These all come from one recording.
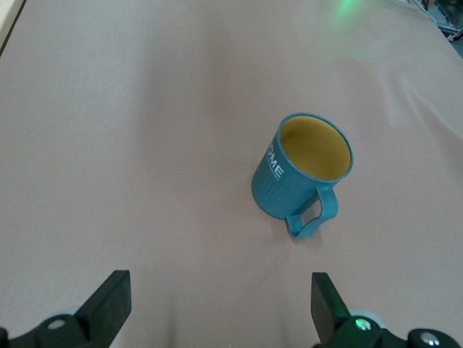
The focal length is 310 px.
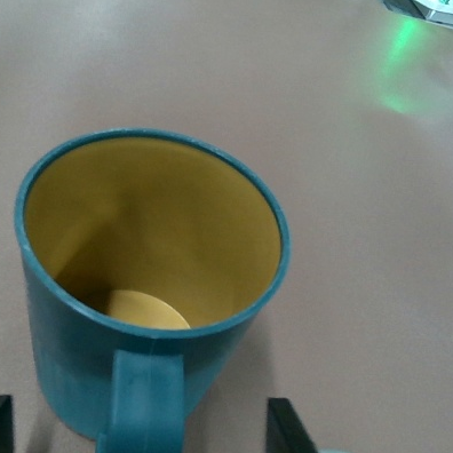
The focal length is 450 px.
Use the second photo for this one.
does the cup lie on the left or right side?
left
